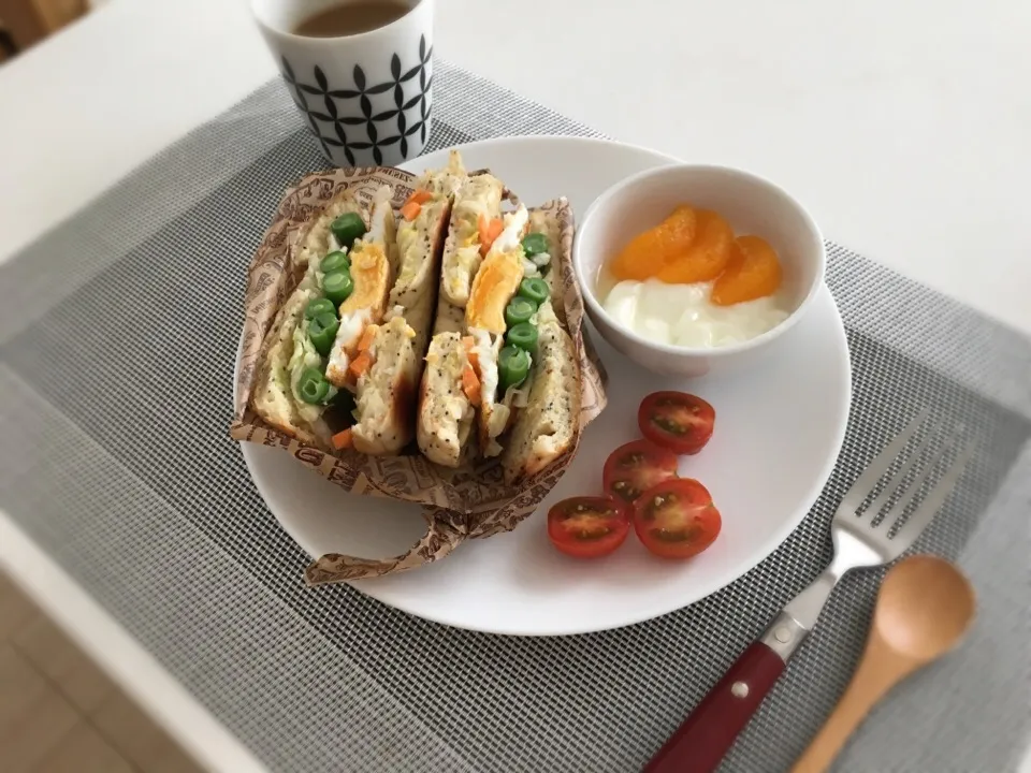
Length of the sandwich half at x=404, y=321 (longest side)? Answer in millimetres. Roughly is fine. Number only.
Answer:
119
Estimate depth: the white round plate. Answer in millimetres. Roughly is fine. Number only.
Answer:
444
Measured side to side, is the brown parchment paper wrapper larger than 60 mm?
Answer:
Yes
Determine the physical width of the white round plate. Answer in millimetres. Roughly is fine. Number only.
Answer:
215
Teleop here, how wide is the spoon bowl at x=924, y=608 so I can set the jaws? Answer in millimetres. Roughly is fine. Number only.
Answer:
36
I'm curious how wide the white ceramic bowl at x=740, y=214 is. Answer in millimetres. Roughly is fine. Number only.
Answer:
102
